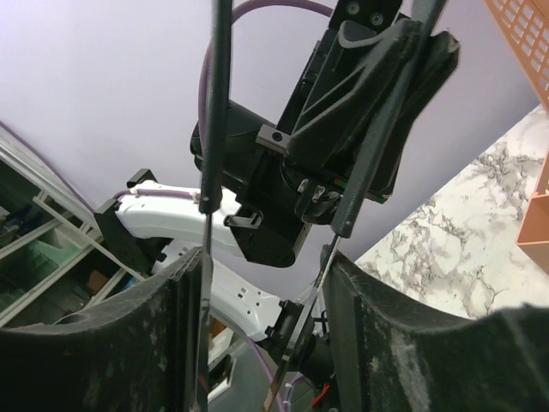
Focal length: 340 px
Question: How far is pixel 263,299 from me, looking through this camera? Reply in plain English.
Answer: The estimated depth of pixel 263,299 from the camera is 508 millimetres.

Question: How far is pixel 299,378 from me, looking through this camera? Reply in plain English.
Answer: The estimated depth of pixel 299,378 from the camera is 609 millimetres.

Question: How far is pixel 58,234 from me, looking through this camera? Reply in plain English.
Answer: The estimated depth of pixel 58,234 from the camera is 2705 millimetres.

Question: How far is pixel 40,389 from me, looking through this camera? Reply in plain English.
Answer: The estimated depth of pixel 40,389 from the camera is 46 millimetres.

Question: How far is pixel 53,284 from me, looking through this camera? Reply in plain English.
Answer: The estimated depth of pixel 53,284 from the camera is 2669 millimetres.

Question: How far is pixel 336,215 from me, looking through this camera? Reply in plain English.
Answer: The estimated depth of pixel 336,215 from the camera is 118 millimetres.

